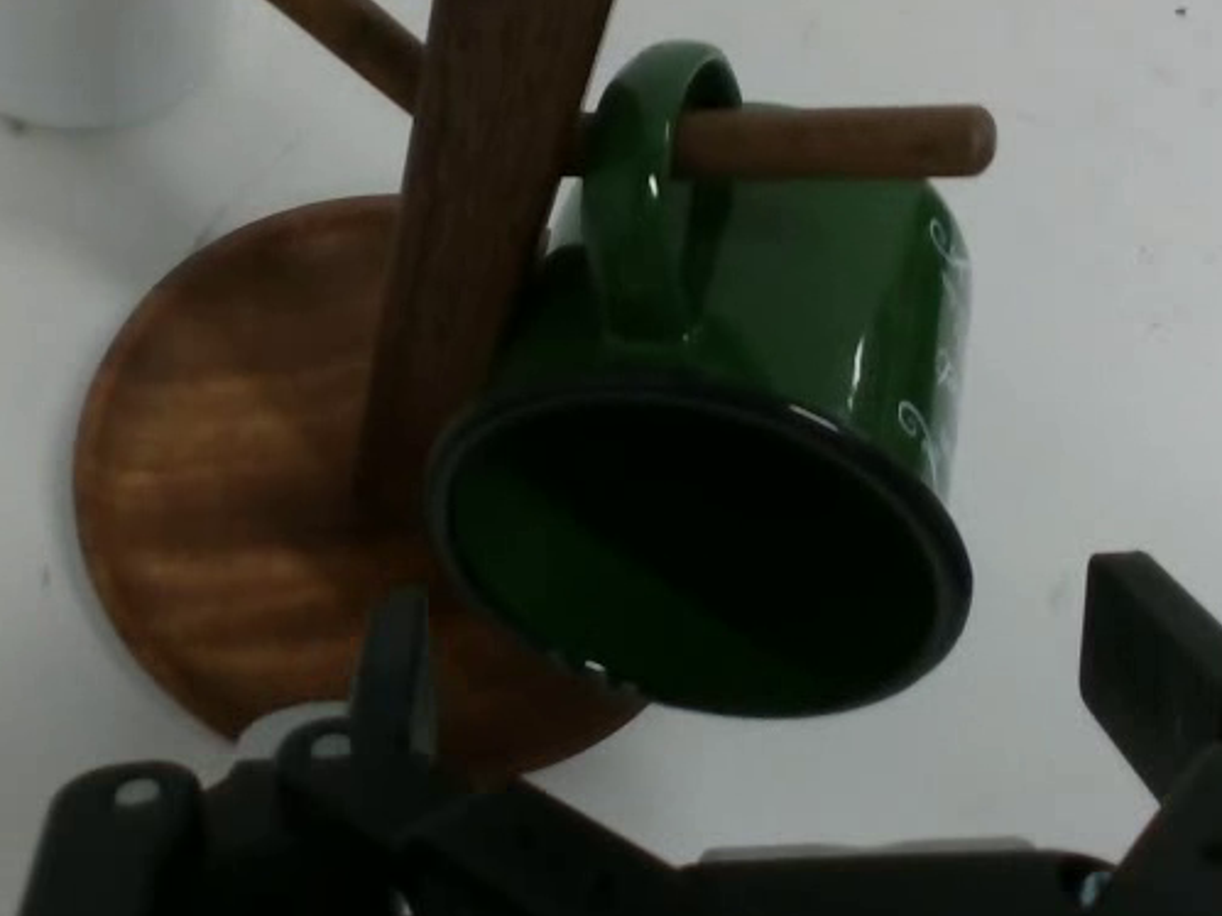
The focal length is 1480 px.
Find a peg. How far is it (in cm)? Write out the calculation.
Location: (824, 140)
Edge pixels: (679, 144), (995, 140)
Apparent size = √((995 − 679)² + (144 − 140)²) = 316 px
Physical size ≈ 4.3 cm
Depth = focal length × physical size / apparent size = 1480 × 4.3 / 316 = 20.1 cm
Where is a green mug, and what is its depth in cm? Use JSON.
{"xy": [799, 344], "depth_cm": 22.1}
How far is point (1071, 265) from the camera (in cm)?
41.0
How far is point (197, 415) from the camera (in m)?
0.32
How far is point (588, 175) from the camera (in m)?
0.21
